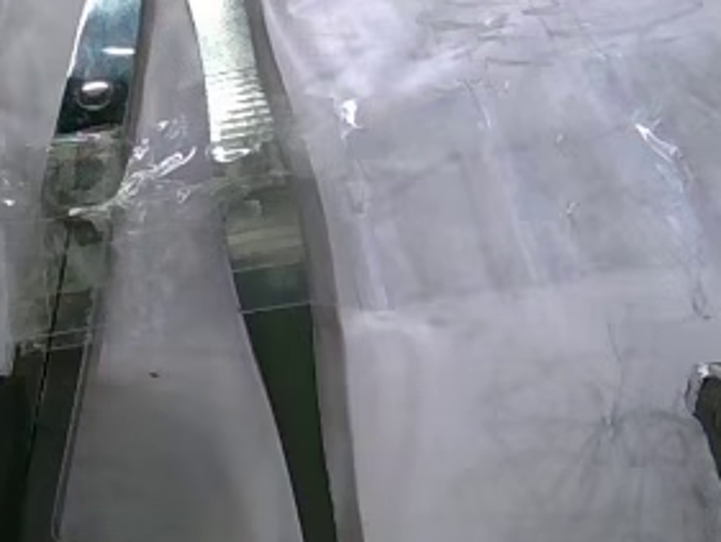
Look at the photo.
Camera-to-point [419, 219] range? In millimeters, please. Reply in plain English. From the viewpoint of this photo, point [419, 219] is 121 mm away.
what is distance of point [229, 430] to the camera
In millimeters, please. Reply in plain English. The camera sees point [229, 430] at a depth of 103 mm.
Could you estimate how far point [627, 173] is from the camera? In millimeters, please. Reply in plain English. The camera depth at point [627, 173] is 125 mm.
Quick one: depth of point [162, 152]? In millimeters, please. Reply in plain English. Point [162, 152] appears at a camera distance of 127 mm.
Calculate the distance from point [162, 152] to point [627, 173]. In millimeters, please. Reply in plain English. The straight-line distance between point [162, 152] and point [627, 173] is 57 mm.
